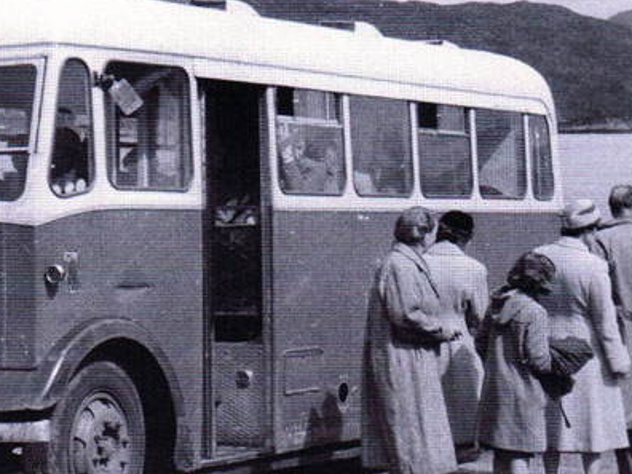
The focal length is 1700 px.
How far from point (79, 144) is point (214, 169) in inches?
56.7

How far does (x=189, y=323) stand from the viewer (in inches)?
397

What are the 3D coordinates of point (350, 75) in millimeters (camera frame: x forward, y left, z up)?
(11595, -234, 1098)

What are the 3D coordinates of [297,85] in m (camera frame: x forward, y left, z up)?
(10.94, 0.12, 0.97)

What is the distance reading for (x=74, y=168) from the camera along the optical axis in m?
9.30

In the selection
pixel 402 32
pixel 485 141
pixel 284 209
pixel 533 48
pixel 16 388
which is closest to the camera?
pixel 16 388

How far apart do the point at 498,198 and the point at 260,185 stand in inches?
142

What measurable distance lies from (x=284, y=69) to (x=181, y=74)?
1.01m

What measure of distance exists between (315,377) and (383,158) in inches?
71.2

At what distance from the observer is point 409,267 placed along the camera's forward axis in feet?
30.5

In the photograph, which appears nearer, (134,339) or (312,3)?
(134,339)

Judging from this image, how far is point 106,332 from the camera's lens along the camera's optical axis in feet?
30.5

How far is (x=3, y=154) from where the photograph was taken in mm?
9195

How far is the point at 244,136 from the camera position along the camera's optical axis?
35.2 feet

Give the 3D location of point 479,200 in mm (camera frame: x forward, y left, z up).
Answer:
(13377, -1290, 290)

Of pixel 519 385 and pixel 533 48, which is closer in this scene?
pixel 519 385

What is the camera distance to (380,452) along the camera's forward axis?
31.3ft

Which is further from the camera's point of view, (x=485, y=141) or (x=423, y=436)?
(x=485, y=141)

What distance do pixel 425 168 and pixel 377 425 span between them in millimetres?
3370

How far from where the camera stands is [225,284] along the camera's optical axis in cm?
1076

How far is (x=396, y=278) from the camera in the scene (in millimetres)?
9269

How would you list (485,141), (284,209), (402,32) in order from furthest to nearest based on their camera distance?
1. (402,32)
2. (485,141)
3. (284,209)

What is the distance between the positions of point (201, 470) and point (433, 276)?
1.80m
